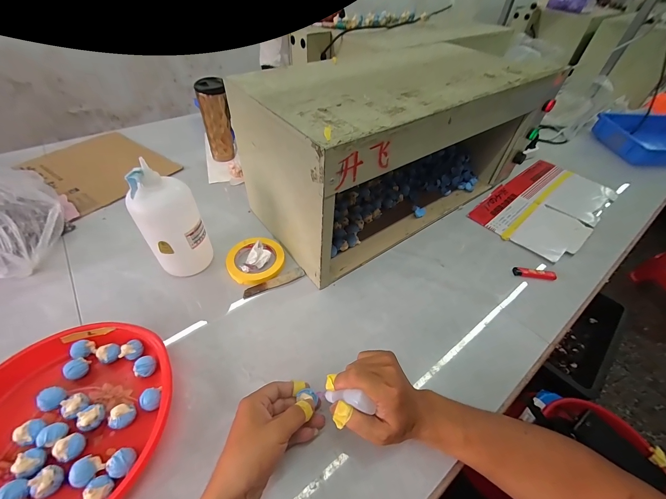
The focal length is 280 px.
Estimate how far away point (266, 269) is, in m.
0.55
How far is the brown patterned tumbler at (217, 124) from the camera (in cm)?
74.2
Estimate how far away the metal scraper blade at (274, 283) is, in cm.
53.1
